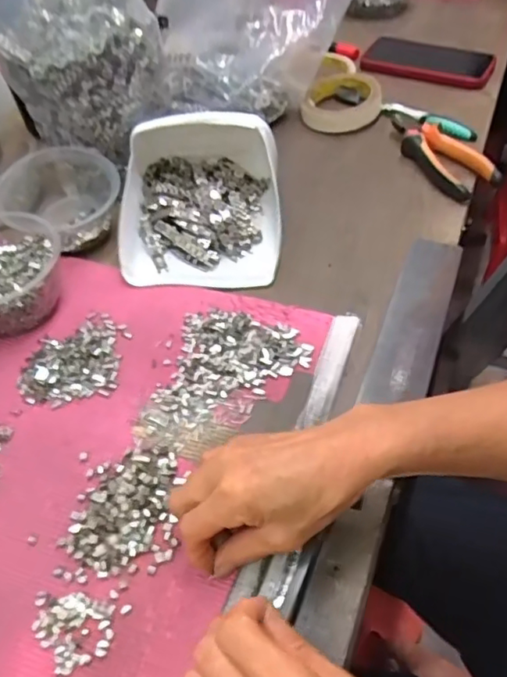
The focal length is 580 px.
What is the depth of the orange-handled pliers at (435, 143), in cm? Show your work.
Edge pixels: (391, 114), (497, 185)
Physical span parallel to the image plane ≈ 14.1 cm
Span in pixels = sqrt((497 - 391)^2 + (185 - 114)^2) = 128 px
Distance from the camera = focal length * physical span / span in pixels = 580 * 14.1 / 128 = 63.9 cm
